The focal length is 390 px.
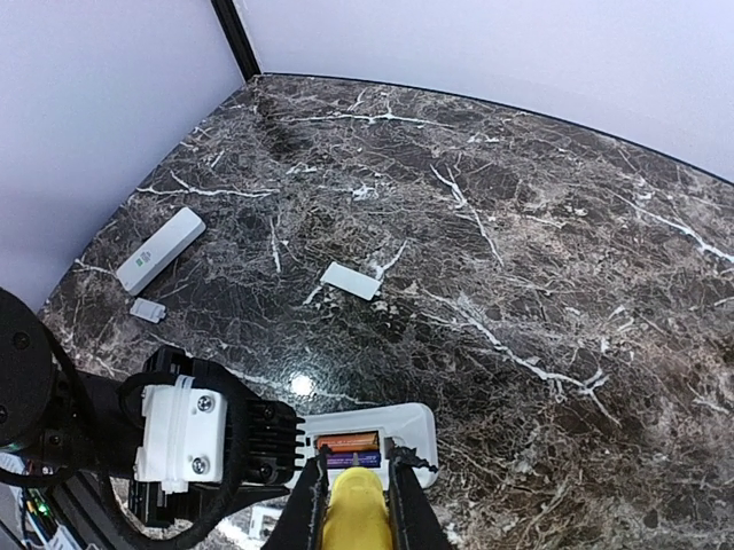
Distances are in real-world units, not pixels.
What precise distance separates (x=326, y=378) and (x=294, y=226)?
0.644 ft

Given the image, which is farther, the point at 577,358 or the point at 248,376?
the point at 248,376

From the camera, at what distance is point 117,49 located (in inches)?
19.61

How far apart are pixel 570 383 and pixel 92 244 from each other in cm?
68.3

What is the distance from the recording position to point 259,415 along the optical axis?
14.2cm

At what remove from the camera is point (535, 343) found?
33.3cm

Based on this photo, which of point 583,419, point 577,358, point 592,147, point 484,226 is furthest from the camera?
point 592,147

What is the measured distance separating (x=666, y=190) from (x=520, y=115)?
0.236m

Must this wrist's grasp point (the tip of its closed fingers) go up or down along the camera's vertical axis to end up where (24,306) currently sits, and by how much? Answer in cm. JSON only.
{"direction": "up", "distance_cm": 4.1}

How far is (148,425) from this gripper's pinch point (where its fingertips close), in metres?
0.116

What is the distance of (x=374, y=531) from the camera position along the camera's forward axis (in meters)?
0.062

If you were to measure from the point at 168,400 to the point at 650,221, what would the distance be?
1.633 feet

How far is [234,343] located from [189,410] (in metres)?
0.253

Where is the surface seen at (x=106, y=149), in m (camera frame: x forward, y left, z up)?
(0.549, 0.424, 0.214)

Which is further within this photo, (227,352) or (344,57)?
(344,57)

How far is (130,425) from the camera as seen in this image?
168 mm

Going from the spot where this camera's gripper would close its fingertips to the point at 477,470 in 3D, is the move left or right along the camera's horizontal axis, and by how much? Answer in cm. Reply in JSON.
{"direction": "right", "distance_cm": 9.9}

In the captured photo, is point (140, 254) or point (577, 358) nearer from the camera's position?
point (577, 358)

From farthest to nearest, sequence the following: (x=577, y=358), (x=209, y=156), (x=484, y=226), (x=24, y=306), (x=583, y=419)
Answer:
1. (x=209, y=156)
2. (x=484, y=226)
3. (x=577, y=358)
4. (x=583, y=419)
5. (x=24, y=306)

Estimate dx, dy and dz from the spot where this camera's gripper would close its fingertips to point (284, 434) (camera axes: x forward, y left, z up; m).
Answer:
(0.050, 0.028, -0.010)

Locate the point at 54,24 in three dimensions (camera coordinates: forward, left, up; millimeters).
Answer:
(385, 456, 380)

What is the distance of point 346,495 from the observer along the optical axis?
0.075 meters

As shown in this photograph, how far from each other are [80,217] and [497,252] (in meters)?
0.635

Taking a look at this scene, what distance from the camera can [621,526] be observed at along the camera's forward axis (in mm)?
226

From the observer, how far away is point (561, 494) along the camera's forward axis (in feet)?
0.840

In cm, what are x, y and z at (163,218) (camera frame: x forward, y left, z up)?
(53.1, 28.6, 8.6)

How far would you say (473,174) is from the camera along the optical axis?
45.7cm
